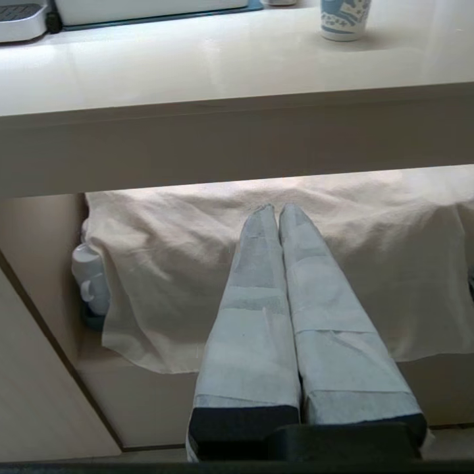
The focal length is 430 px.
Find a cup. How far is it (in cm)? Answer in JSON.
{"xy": [341, 30], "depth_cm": 51.8}
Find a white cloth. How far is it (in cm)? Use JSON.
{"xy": [402, 219], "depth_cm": 72.3}
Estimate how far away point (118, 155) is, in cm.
46.3
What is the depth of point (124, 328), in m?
0.78
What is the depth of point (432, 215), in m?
0.71
